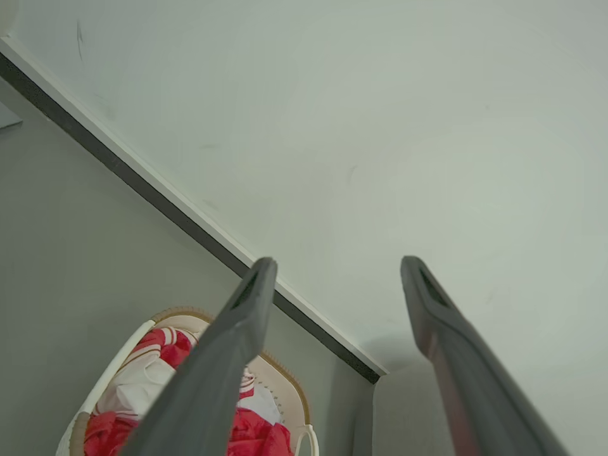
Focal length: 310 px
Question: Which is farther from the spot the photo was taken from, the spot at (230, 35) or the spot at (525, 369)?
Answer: the spot at (525, 369)

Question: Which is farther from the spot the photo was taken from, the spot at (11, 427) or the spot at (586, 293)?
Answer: the spot at (586, 293)

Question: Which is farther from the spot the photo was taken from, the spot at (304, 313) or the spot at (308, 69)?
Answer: the spot at (304, 313)

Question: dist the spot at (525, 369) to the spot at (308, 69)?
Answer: 90.1 centimeters

